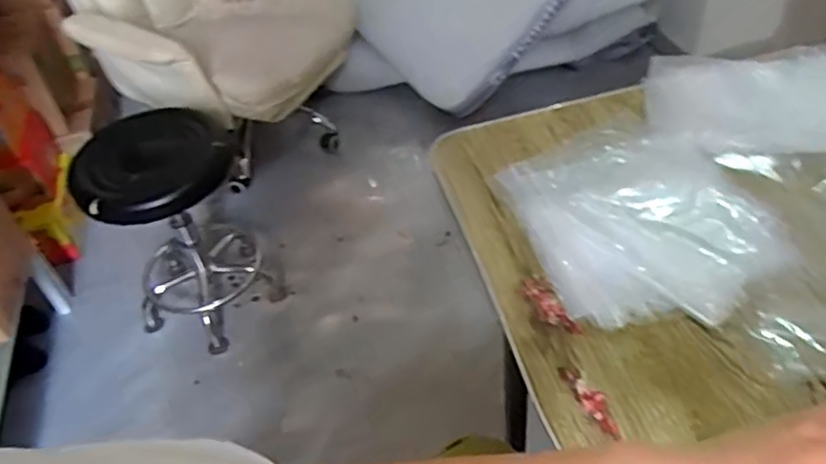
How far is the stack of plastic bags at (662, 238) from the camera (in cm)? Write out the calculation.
Edges: (521, 225), (781, 225)
Physical span: about 26.5 cm
Span in pixels = 781 - 521 = 260 px
Focal length: about 650 px
Distance from the camera = focal length * physical span / span in pixels = 650 * 26.5 / 260 = 66.2 cm
